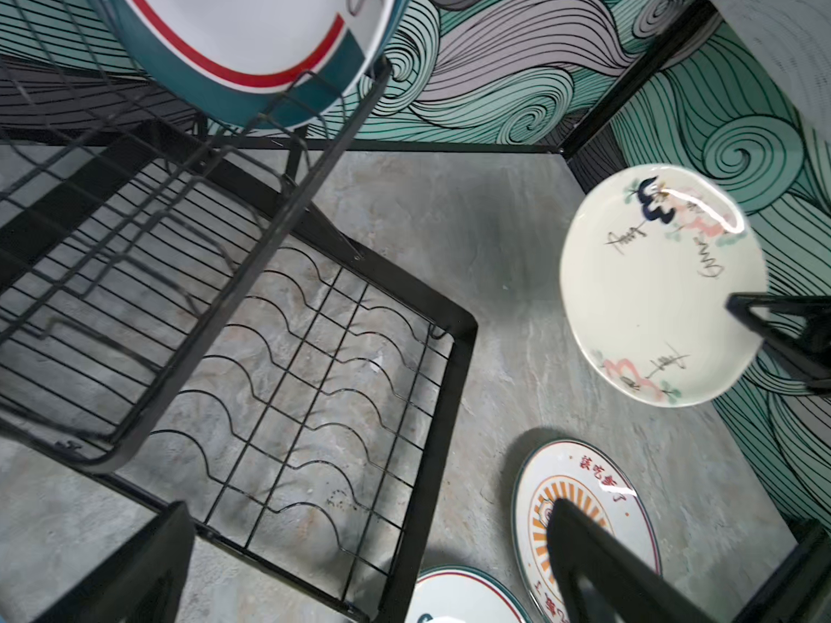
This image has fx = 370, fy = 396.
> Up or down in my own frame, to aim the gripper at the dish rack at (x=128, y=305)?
down
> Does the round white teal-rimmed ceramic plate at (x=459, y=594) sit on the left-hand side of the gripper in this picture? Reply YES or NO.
NO
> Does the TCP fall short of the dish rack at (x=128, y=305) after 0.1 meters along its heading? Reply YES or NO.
YES
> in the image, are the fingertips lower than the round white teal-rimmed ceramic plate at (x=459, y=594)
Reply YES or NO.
NO
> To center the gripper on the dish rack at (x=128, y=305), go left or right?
left
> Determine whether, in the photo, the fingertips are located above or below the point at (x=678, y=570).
above
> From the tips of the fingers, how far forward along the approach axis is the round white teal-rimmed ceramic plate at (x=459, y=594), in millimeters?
126 millimeters
